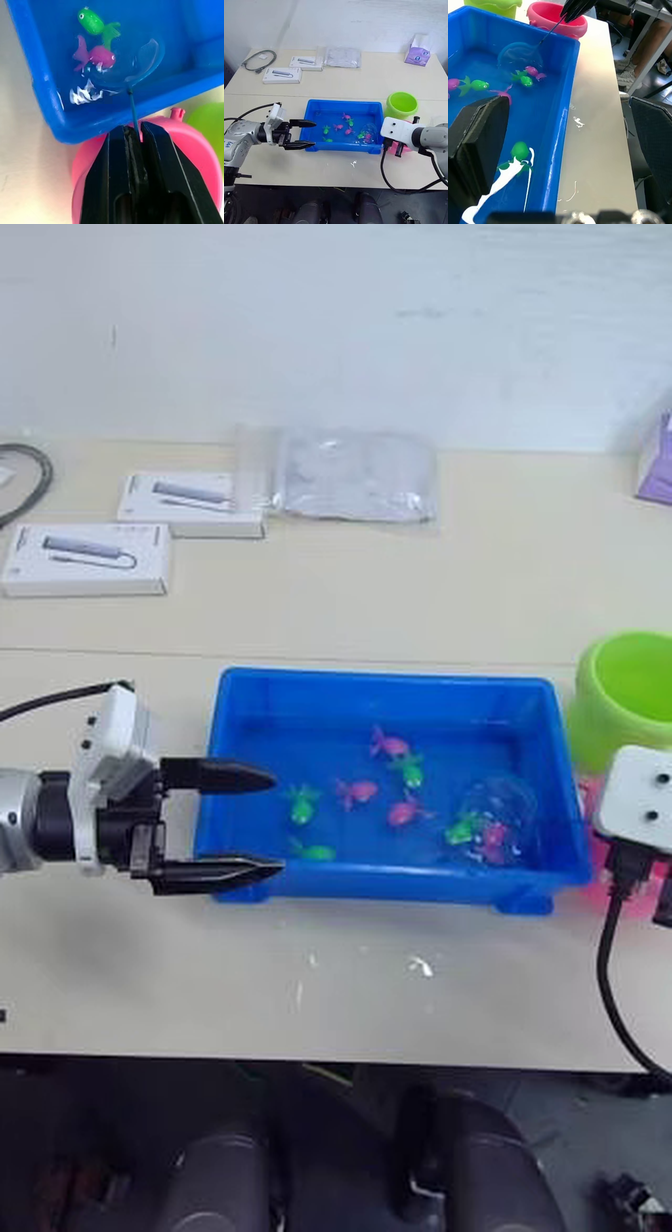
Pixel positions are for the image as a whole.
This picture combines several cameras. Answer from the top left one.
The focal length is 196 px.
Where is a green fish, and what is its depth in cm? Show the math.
Position in the image: (94, 22)
Edges: (82, 9), (114, 37)
Span in the image = √((114 − 82)² + (37 − 9)²) = 43 px
Real span ≈ 3.7 cm
Distance from the camera = focal length × real span ÷ span in the image = 196 × 3.7 ÷ 43 = 16.9 cm
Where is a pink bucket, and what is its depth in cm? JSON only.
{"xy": [196, 149], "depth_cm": 15.8}
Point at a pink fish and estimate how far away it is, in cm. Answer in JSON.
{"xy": [94, 54], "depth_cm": 17.3}
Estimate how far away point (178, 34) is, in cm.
22.5
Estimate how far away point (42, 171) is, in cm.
18.0
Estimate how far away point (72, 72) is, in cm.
17.3
